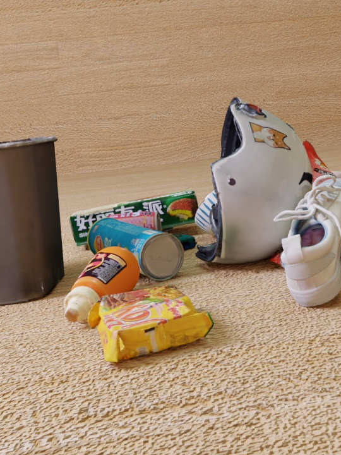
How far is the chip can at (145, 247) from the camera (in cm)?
89.7
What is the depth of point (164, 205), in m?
1.098
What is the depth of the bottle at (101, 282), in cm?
72.0
